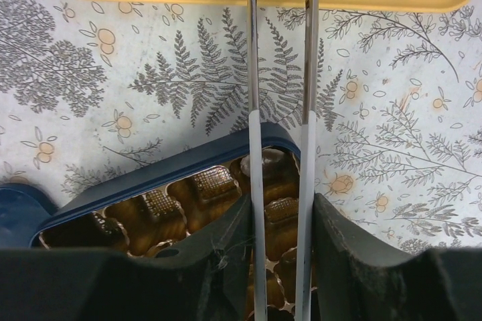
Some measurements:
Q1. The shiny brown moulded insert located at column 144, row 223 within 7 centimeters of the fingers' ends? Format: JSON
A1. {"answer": false}

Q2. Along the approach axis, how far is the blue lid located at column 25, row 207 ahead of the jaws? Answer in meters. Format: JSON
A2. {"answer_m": 0.036}

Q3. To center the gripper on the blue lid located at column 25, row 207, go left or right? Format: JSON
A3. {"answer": "left"}

